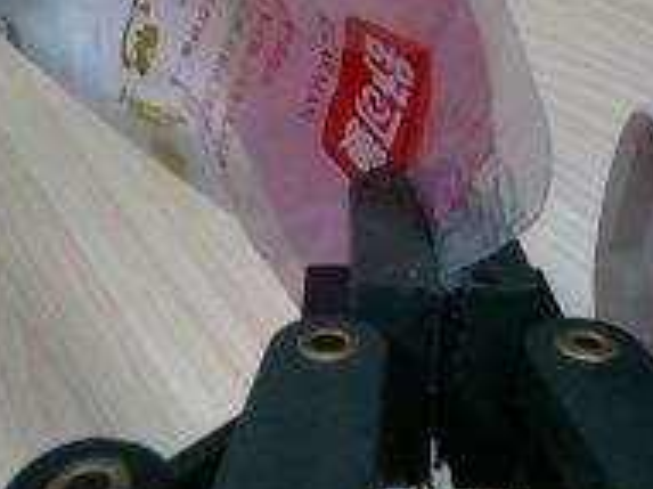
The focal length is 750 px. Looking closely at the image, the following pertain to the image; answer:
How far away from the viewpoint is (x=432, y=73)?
0.369ft

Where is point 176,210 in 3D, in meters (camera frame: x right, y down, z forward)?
(-0.075, -0.018, 0.374)

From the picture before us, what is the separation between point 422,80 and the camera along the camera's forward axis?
116mm

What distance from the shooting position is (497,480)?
8.4 centimetres

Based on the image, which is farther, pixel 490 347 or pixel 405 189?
pixel 405 189

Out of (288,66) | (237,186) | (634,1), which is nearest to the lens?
(288,66)

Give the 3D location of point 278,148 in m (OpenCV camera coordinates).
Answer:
(-0.010, -0.021, 0.163)

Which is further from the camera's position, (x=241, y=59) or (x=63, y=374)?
(x=63, y=374)

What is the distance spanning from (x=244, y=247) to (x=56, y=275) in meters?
0.094

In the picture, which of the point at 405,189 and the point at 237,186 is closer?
the point at 405,189

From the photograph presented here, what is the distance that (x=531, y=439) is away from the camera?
0.256ft

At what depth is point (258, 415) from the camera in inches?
2.57

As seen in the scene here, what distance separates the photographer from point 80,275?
36.2 centimetres

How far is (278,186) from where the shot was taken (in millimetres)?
167

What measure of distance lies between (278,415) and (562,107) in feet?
1.083

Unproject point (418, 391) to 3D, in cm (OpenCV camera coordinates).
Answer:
(1.0, 1.6, 8.5)

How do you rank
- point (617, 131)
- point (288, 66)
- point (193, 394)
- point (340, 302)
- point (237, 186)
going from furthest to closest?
point (617, 131) > point (193, 394) > point (237, 186) > point (288, 66) > point (340, 302)

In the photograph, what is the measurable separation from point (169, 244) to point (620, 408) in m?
0.314

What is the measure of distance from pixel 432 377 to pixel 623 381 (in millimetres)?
23

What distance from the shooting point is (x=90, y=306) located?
34.9 centimetres

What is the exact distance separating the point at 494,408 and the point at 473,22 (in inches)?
2.05

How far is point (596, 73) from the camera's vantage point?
1.218 feet

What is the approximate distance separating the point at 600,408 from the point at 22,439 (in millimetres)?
297
